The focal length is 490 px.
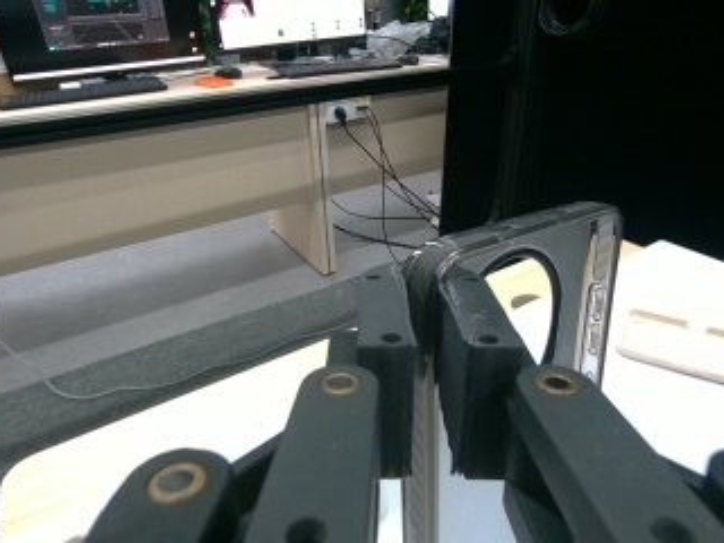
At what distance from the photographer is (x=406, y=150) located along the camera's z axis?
1867 mm

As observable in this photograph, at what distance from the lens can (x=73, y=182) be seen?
1.41 metres

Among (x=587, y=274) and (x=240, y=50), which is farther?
(x=240, y=50)

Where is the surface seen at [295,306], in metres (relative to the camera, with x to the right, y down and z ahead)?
(-0.242, 0.129, 1.811)

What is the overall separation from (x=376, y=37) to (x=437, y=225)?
81.3 cm

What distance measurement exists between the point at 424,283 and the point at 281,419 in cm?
37.6

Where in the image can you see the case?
(530,297)

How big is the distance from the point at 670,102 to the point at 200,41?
1.49 metres

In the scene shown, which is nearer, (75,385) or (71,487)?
(71,487)

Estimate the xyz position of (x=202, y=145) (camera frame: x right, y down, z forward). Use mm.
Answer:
(-491, -388, 1531)

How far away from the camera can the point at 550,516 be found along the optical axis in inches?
2.49

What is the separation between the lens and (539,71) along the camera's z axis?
54.10 inches

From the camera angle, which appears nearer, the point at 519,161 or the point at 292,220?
the point at 519,161

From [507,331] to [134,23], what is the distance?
190.6 cm

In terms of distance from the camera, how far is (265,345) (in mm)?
1617

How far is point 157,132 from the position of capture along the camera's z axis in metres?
1.45

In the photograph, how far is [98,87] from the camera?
1.54 meters

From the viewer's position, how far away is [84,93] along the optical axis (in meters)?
1.46
